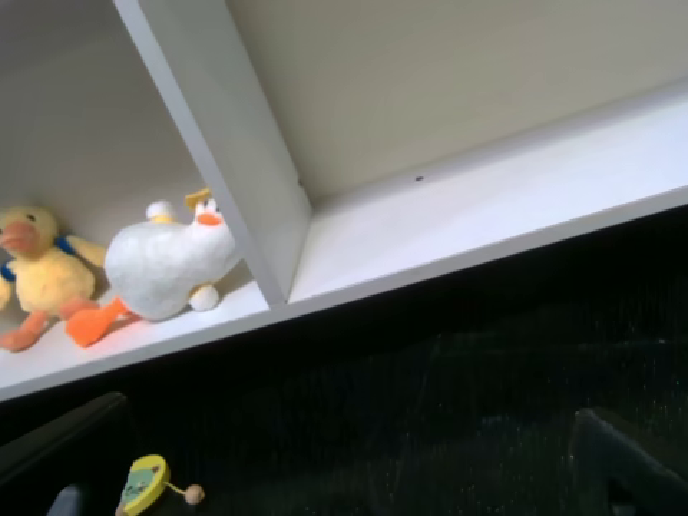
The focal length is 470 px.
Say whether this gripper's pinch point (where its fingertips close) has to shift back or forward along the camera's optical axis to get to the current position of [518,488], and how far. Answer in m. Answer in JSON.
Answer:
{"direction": "forward", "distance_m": 0.147}

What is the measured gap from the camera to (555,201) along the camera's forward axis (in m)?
0.310

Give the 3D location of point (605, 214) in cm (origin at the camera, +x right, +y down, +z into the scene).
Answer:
(15.8, -2.6, 27.7)

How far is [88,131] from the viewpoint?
1.407 feet

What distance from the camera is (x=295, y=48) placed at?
42.5cm

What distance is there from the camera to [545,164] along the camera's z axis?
1.212ft

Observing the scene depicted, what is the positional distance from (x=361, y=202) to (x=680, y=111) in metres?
0.274

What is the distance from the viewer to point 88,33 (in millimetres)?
394

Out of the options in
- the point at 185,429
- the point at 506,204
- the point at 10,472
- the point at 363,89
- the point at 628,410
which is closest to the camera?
the point at 10,472

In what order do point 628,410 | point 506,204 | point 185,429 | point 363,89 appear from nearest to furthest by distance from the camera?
point 628,410 → point 506,204 → point 185,429 → point 363,89

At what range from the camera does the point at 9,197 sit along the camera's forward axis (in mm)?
459

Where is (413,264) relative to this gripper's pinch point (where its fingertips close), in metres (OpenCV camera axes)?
(0.042, -0.027, 0.205)

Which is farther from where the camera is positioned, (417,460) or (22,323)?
(22,323)

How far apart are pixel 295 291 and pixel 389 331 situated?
107 mm

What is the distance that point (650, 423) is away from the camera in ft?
0.810

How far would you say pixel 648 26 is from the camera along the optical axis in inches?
16.32

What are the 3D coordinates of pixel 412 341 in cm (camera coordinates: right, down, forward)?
(5.5, 6.8, 37.8)

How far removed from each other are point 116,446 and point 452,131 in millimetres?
432

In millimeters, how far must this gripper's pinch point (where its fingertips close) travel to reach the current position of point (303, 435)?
259

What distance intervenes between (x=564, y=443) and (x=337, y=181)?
32.2 centimetres

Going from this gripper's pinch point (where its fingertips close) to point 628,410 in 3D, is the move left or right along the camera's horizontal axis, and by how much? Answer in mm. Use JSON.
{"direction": "right", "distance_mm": 157}

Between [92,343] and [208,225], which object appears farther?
[92,343]

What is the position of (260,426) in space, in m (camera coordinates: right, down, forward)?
(-0.064, 0.130, 0.362)

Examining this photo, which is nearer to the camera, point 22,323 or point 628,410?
point 628,410

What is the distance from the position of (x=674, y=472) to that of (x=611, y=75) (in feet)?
1.523

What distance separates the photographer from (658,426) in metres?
0.244
